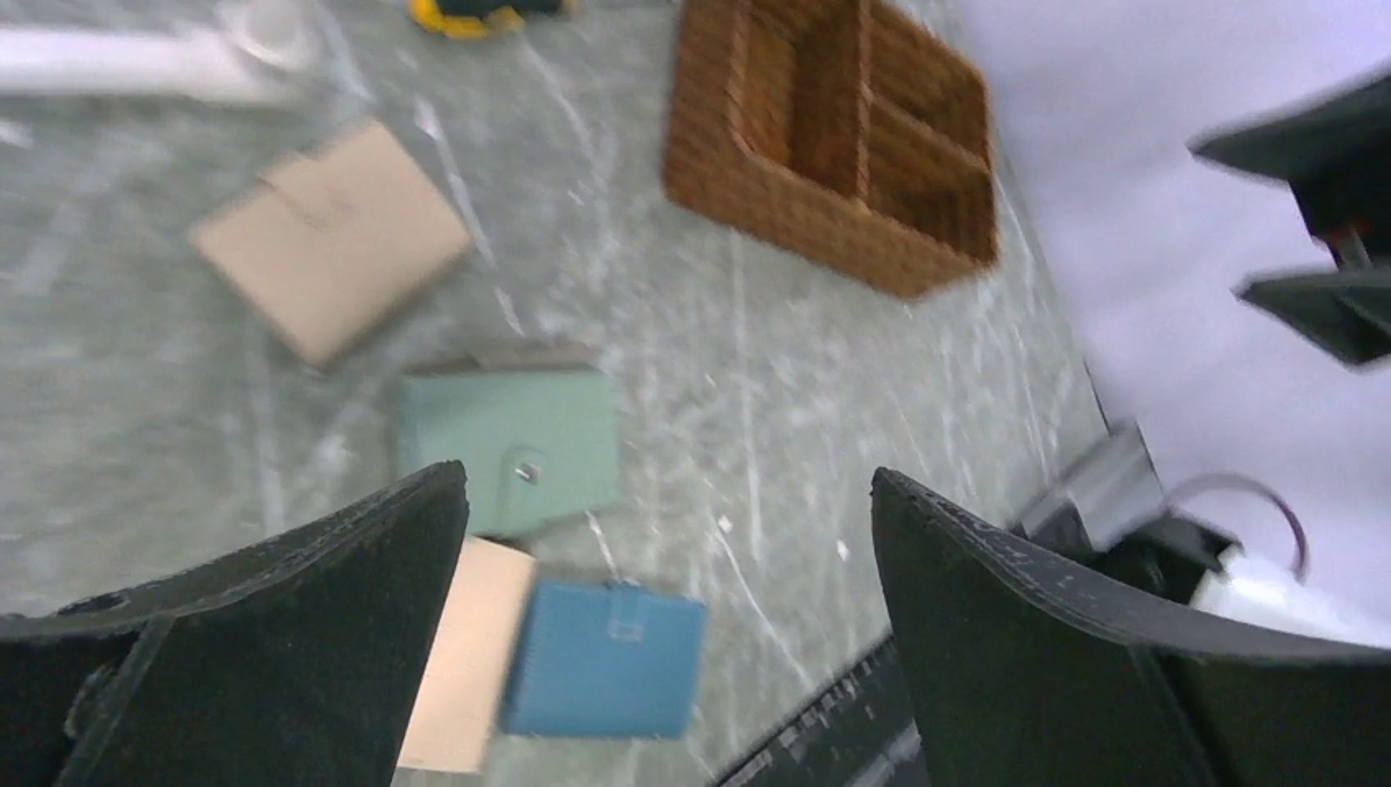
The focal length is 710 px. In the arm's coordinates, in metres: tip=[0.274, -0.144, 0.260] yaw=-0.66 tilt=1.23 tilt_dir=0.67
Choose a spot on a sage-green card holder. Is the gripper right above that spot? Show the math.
Sage-green card holder: pixel (509, 410)
Spot straight below the gripper: (402, 542)
Offset right in the picture ≈ 0.033 m
Offset up in the picture ≈ 0.064 m
Picture right, in the arm's axes = (cos(yaw), sin(yaw)) = (cos(-0.66), sin(-0.66)) = (0.790, -0.613)
Picture up, in the arm's axes = (-sin(yaw), cos(yaw)) = (0.613, 0.790)
Move = offset right × picture right + offset up × picture up = 0.033 × (0.790, -0.613) + 0.064 × (0.613, 0.790) = (0.065, 0.030) m
Target = tip + move = (0.274, -0.144) + (0.065, 0.030) = (0.339, -0.114) m
Distance to move = √(0.065² + 0.030²) = 0.072 m
Lined up (within 0.02 m)? 0.072 ≥ 0.02, so no
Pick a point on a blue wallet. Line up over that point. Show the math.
Blue wallet: pixel (606, 663)
Spot straight below the gripper: (402, 542)
Offset right in the picture ≈ 0.105 m
Offset up in the picture ≈ -0.059 m
Picture right, in the arm's axes = (cos(yaw), sin(yaw)) = (cos(-0.66), sin(-0.66)) = (0.790, -0.613)
Picture up, in the arm's axes = (-sin(yaw), cos(yaw)) = (0.613, 0.790)
Move = offset right × picture right + offset up × picture up = 0.105 × (0.790, -0.613) + (-0.059) × (0.613, 0.790) = (0.047, -0.111) m
Target = tip + move = (0.274, -0.144) + (0.047, -0.111) = (0.321, -0.255) m
Distance to move = √(0.047² + (-0.111)²) = 0.121 m
Lined up to begin with (within 0.02 m)? 0.121 ≥ 0.02, so no
